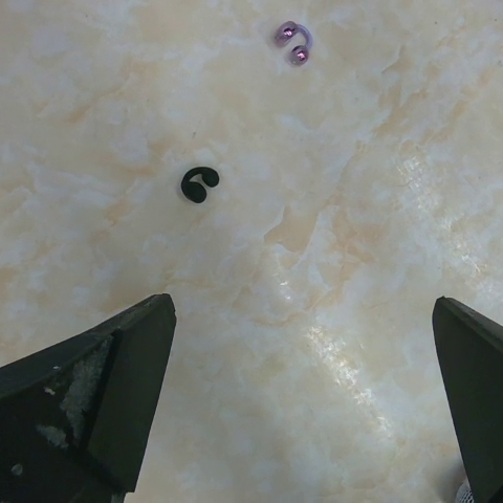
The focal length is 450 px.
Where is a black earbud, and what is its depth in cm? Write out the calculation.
Pixel: (192, 189)
Edges: (186, 197), (211, 167)
Apparent size = √((211 − 186)² + (197 − 167)²) = 39 px
Actual size ≈ 2.7 cm
Depth = focal length × actual size / apparent size = 450 × 2.7 / 39 = 31.2 cm
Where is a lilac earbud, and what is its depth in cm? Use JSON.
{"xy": [290, 28], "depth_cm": 32.0}
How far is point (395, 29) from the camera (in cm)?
33.6
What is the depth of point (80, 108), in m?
0.31
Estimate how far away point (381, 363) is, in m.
0.33
